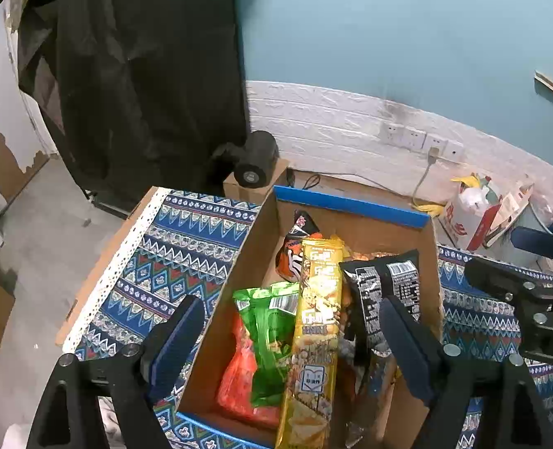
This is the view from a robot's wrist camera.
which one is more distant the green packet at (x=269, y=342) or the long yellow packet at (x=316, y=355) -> the green packet
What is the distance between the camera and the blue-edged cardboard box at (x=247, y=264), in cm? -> 30.4 centimetres
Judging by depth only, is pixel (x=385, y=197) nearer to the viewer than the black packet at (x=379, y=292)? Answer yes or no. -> no
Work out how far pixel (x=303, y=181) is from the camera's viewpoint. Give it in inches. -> 41.8 inches
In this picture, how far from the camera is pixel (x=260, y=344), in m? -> 0.216 metres
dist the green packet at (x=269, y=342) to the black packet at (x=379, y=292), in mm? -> 113 millimetres
